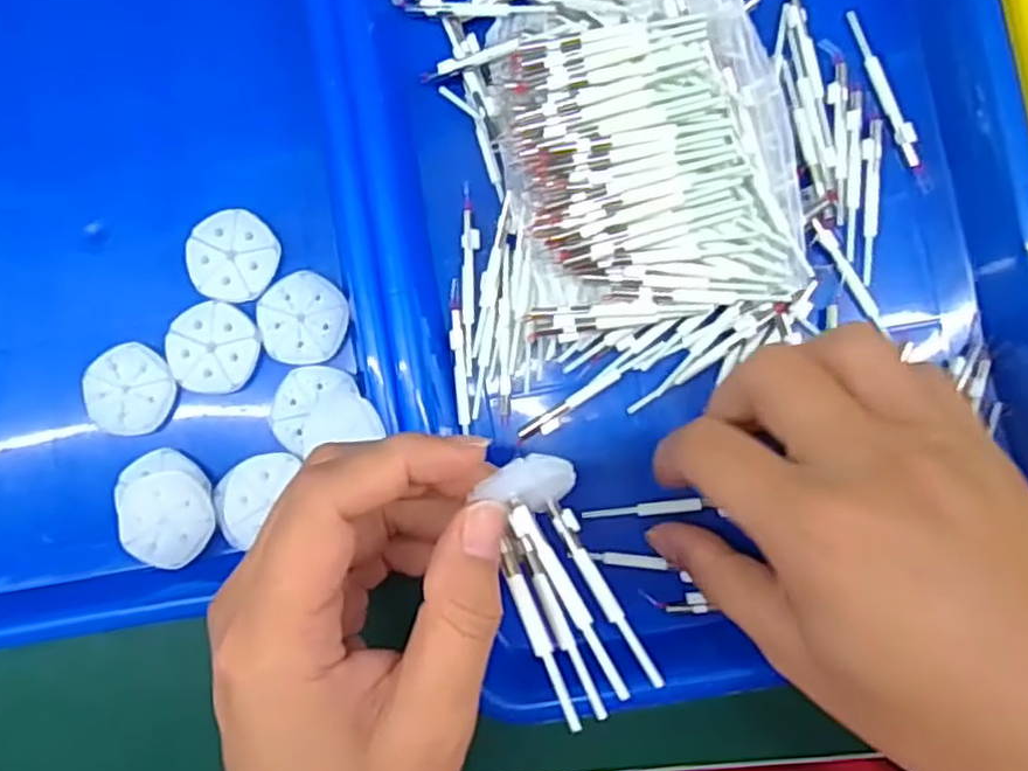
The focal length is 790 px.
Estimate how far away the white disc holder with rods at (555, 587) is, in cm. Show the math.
Endpoints: (502, 465), (607, 717)
Actual size ≈ 8.5 cm
Apparent size = √((607 - 502)² + (717 - 465)²) = 273 px
Depth = focal length × actual size / apparent size = 790 × 8.5 / 273 = 24.6 cm
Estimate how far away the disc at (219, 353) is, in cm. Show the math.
Endpoints: (164, 347), (262, 348)
Actual size ≈ 4.1 cm
Apparent size = √((262 - 164)² + (348 - 347)²) = 98 px
Depth = focal length × actual size / apparent size = 790 × 4.1 / 98 = 33.1 cm
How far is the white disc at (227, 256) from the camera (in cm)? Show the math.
Endpoints: (184, 255), (281, 255)
Actual size ≈ 4.1 cm
Apparent size = 281 - 184 = 97 px
Depth = focal length × actual size / apparent size = 790 × 4.1 / 97 = 33.4 cm
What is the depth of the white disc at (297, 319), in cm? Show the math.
Endpoints: (301, 270), (301, 367)
Actual size ≈ 4.1 cm
Apparent size = 367 - 270 = 97 px
Depth = focal length × actual size / apparent size = 790 × 4.1 / 97 = 33.4 cm
